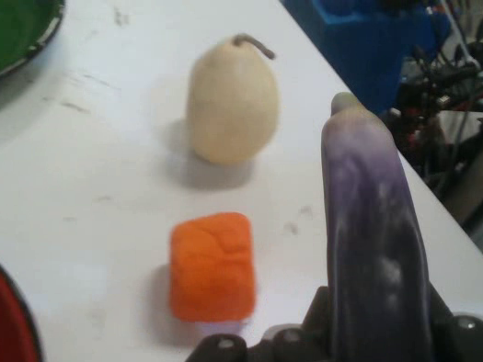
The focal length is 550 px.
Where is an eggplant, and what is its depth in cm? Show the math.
Location: (377, 268)
Edges: (328, 251), (422, 243)
Size in pixels = sqrt((422 - 328)^2 + (251 - 243)^2) = 94 px
Actual size ≈ 2.8 cm
Depth = focal length * actual size / size in pixels = 550 * 2.8 / 94 = 16.4 cm
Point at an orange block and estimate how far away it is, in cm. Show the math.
Location: (212, 271)
Edges: (212, 215), (212, 321)
Size in pixels = 321 - 215 = 106 px
Actual size ≈ 6.0 cm
Depth = focal length * actual size / size in pixels = 550 * 6.0 / 106 = 31.1 cm
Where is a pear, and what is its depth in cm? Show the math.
Location: (233, 105)
Edges: (232, 38), (232, 164)
Size in pixels = 164 - 38 = 126 px
Actual size ≈ 8.4 cm
Depth = focal length * actual size / size in pixels = 550 * 8.4 / 126 = 36.7 cm
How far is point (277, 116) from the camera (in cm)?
37.6
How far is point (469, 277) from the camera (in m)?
0.404
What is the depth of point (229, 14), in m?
0.511
